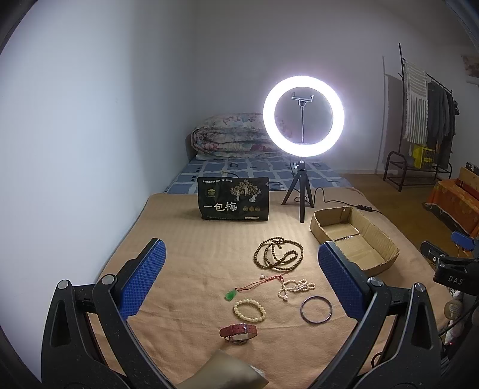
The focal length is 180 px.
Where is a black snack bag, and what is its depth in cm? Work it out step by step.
Location: (223, 197)
Endpoints: (197, 198), (268, 198)
Apparent span = 268 − 197 = 71 px
Actual span ≈ 23.2 cm
Depth = focal length × actual span ÷ apparent span = 180 × 23.2 ÷ 71 = 58.8 cm
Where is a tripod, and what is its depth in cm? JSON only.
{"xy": [305, 188], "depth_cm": 59.8}
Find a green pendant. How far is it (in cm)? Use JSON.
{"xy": [232, 293], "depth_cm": 35.0}
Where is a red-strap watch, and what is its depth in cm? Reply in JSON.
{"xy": [236, 330], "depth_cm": 23.2}
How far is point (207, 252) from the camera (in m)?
0.471
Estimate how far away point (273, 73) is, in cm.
144.9
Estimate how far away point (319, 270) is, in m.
0.389
